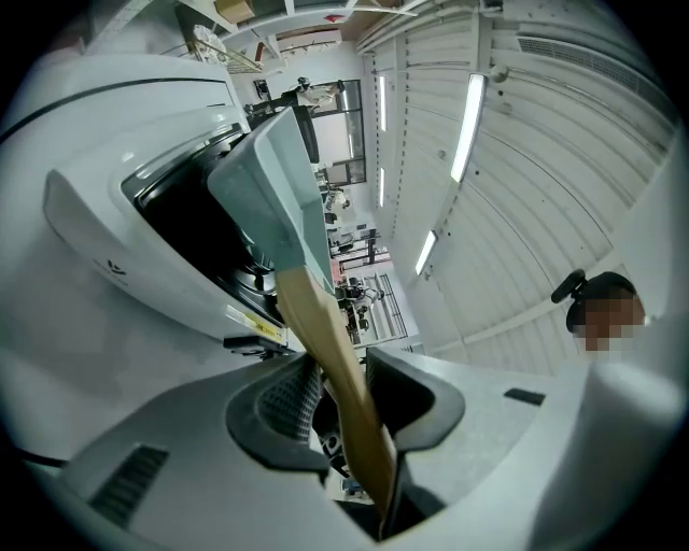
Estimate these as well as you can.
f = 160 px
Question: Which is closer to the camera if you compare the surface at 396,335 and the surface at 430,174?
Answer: the surface at 430,174

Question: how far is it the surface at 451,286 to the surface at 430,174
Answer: 7.0 ft

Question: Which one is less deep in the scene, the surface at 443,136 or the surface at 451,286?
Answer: the surface at 443,136

